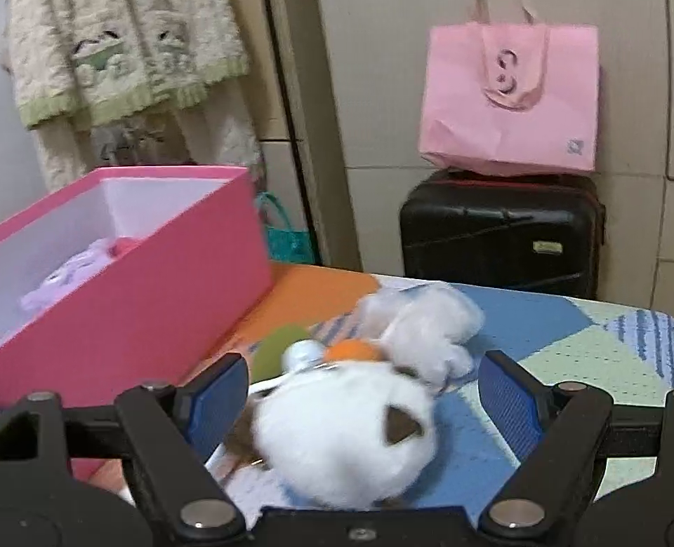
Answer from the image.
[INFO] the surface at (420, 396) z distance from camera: 248 mm
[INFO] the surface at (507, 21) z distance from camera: 848 mm
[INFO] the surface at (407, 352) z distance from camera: 306 mm
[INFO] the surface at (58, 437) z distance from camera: 76 mm
